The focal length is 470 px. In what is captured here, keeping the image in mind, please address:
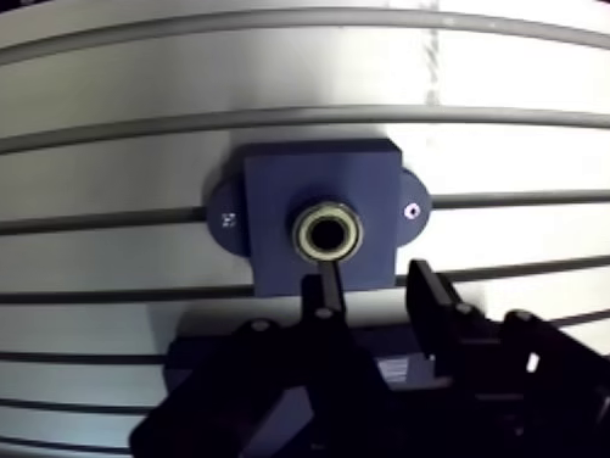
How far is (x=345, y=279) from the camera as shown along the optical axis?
242 millimetres

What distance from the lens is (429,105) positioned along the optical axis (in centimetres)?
23.2

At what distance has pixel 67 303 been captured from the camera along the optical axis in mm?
265

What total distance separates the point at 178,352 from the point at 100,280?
0.209 feet

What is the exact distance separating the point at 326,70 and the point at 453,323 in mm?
143

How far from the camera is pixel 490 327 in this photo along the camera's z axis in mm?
129

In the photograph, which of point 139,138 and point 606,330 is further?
point 606,330

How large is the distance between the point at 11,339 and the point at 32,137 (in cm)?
14.7

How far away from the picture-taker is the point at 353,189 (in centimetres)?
22.4

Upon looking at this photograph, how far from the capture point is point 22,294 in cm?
26.4

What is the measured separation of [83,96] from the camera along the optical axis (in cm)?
21.4

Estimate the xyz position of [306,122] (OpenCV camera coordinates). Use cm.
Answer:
(0.1, -5.4, 23.5)

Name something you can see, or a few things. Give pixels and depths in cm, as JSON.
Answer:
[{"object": "housing", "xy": [320, 177], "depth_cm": 22.0}, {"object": "bearing", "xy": [303, 232], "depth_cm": 22.2}]

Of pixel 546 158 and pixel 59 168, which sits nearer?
pixel 59 168

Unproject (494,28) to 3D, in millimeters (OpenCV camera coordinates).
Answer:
(104, -109, 223)

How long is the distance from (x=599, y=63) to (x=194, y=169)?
24.5cm

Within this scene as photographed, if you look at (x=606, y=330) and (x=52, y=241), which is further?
(x=606, y=330)

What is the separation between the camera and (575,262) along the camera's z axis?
0.29m
